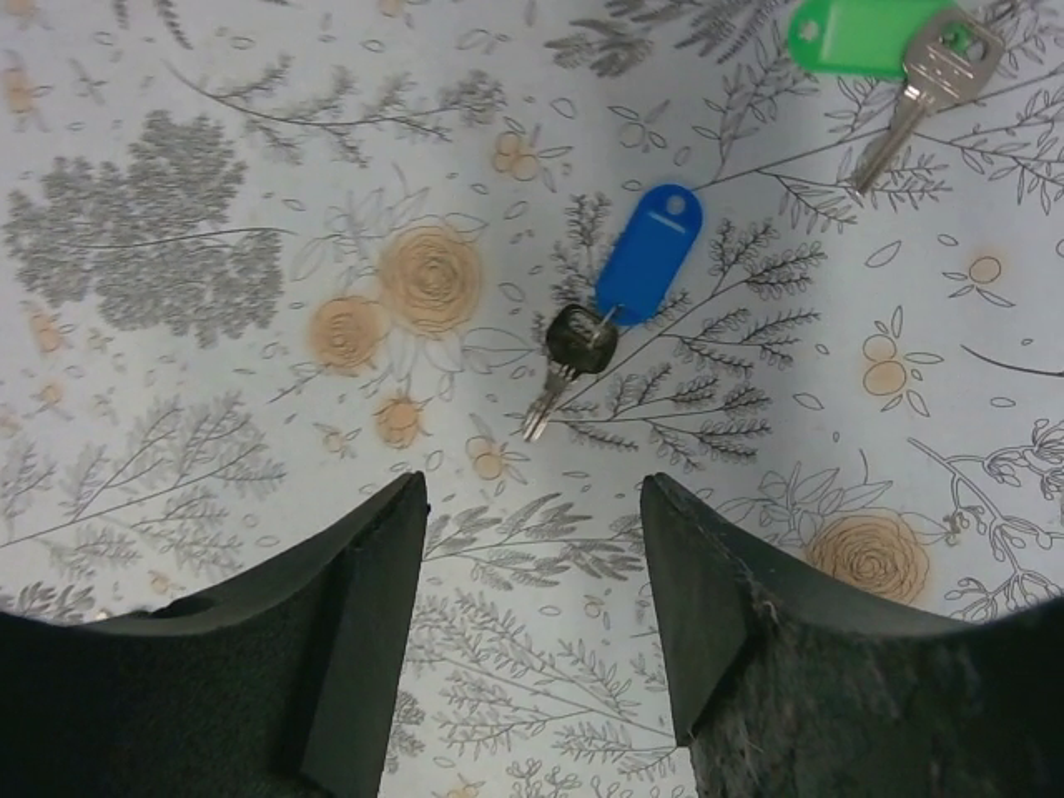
| width of the blue key at x=655, y=241 in scene | 22 millimeters |
| the blue key at x=655, y=241 → the green key at x=843, y=37 length | 79 millimeters |
| the blue key at x=655, y=241 actual length | 48 millimeters |
